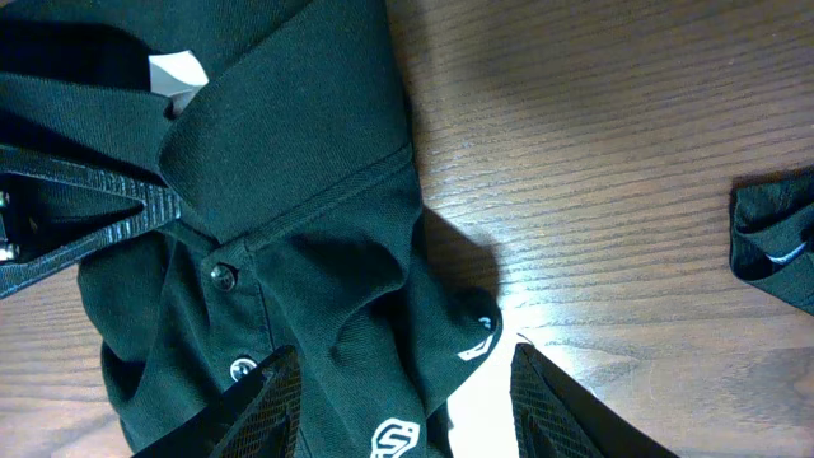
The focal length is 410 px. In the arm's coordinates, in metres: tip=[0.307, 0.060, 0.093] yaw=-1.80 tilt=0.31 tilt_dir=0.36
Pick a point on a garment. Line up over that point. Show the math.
Garment: pixel (772, 205)
Going straight down, the gripper lands at: (442, 261)
Offset right in the image ≈ 0.131 m
Offset up in the image ≈ 0.032 m
Image right, in the arm's axes = (cos(yaw), sin(yaw)) = (cos(-1.80), sin(-1.80)) = (-0.227, -0.974)
Image up, in the arm's axes = (-sin(yaw), cos(yaw)) = (0.974, -0.227)
Move = offset right · image right + offset up · image up = 0.131 · (-0.227, -0.974) + 0.032 · (0.974, -0.227) = (0.001, -0.135) m
New position = tip + move = (0.307, 0.060) + (0.001, -0.135) = (0.308, -0.075) m
Distance to move = √(0.001² + (-0.135)²) = 0.135 m
Lined up already (within 0.02 m)? 0.135 ≥ 0.02, so no
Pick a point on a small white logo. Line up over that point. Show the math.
Small white logo: pixel (397, 433)
Going straight down, the gripper lands at: (442, 261)
Offset right in the image ≈ -0.014 m
Offset up in the image ≈ -0.064 m
Image right, in the arm's axes = (cos(yaw), sin(yaw)) = (cos(-1.80), sin(-1.80)) = (-0.227, -0.974)
Image up, in the arm's axes = (-sin(yaw), cos(yaw)) = (0.974, -0.227)
Move = offset right · image right + offset up · image up = -0.014 · (-0.227, -0.974) + (-0.064) · (0.974, -0.227) = (-0.059, 0.028) m
New position = tip + move = (0.307, 0.060) + (-0.059, 0.028) = (0.248, 0.088) m
Distance to move = √((-0.059)² + 0.028²) = 0.065 m
Lined up already (within 0.02 m)? 0.065 ≥ 0.02, so no
